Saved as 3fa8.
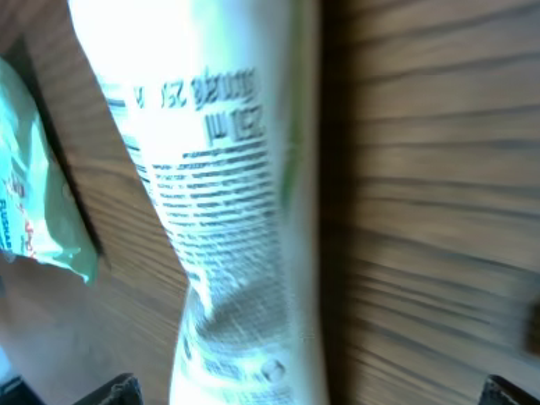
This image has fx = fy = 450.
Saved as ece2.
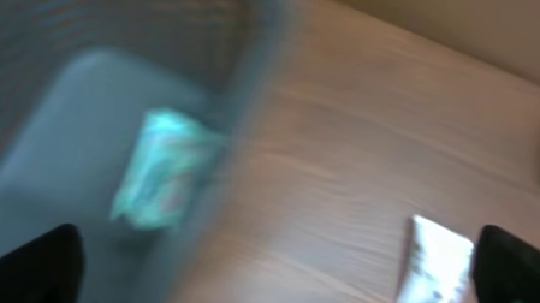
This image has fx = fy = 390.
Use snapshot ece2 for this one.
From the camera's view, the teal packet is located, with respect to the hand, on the left.
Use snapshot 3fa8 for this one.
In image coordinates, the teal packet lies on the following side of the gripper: left.
